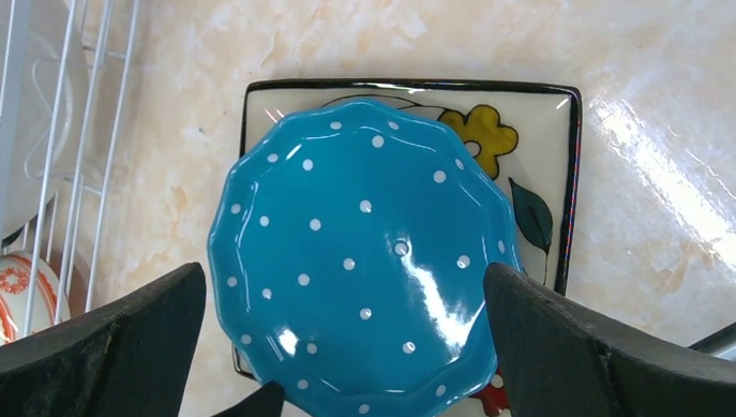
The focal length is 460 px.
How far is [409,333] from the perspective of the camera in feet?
0.923

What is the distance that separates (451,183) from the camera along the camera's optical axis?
268 millimetres

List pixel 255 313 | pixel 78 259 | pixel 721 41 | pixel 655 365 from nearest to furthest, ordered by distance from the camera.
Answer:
pixel 655 365, pixel 721 41, pixel 255 313, pixel 78 259

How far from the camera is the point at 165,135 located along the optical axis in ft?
1.210

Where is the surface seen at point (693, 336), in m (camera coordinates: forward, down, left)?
(0.253, 0.069, -0.177)

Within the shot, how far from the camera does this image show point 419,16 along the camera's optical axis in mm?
292

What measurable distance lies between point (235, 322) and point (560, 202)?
0.707ft

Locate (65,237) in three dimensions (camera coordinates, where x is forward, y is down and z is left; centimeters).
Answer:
(41.8, 2.7, 27.9)

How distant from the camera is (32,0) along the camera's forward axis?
26.2cm

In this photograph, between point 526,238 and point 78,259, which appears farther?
point 78,259

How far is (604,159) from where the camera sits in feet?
0.860

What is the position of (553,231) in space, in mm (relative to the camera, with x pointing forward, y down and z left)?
(255, 12, -101)

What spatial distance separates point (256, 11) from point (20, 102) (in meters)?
0.164

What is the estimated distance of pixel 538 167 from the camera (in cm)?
25.9

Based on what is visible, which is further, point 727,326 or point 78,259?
point 78,259

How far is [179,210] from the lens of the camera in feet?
1.211

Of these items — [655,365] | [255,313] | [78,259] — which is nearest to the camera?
[655,365]

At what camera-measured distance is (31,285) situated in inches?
13.69

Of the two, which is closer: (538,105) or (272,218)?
(538,105)

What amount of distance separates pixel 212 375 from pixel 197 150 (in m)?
0.181

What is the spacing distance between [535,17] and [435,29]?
0.191 feet

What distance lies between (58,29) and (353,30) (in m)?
0.196

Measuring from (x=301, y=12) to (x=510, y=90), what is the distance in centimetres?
15.6
